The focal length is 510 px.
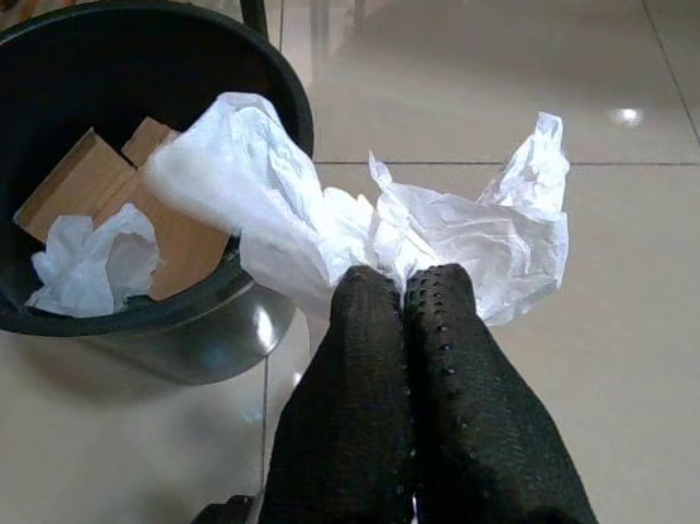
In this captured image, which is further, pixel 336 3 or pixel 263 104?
pixel 336 3

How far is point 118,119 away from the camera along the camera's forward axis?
0.43 m

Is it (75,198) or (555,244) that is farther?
(75,198)

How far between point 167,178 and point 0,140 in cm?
36.0

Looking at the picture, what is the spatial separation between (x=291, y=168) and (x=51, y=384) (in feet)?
1.59

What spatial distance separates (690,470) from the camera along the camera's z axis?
45.7 cm

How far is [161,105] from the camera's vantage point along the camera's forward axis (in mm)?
432

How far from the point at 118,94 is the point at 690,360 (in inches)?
23.14

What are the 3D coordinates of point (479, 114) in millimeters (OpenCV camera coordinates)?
(159, -182, 617)

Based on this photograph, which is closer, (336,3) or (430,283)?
(430,283)

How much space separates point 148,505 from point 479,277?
0.43 meters

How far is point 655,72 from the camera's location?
649 millimetres

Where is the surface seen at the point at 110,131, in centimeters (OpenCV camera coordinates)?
(-20.3, -11.1, 43.0)

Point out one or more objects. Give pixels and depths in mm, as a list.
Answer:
- crumpled white plastic wrapper (377, 224): 111 mm

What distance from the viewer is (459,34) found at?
0.68 meters

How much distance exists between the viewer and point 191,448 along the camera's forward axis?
0.46 meters

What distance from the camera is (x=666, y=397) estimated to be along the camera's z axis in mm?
485

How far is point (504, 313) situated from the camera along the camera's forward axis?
0.13 meters
